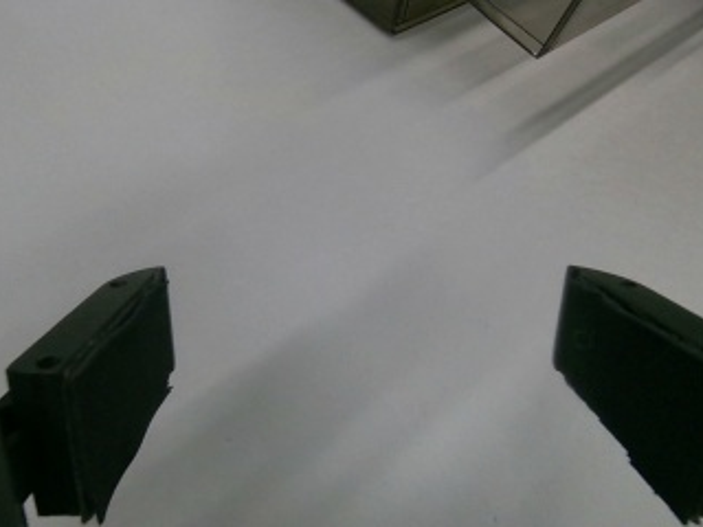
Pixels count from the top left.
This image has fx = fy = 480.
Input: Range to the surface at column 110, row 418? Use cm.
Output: It's roughly 6.8 cm from the lens.
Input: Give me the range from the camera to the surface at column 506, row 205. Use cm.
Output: About 18.3 cm.
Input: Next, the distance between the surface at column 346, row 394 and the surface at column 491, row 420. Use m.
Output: Just about 0.042 m.
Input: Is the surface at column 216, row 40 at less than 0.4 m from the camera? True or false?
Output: true
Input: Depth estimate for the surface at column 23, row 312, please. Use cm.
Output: Close to 13.5 cm.
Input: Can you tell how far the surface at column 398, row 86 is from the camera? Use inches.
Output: 8.2 in from the camera.
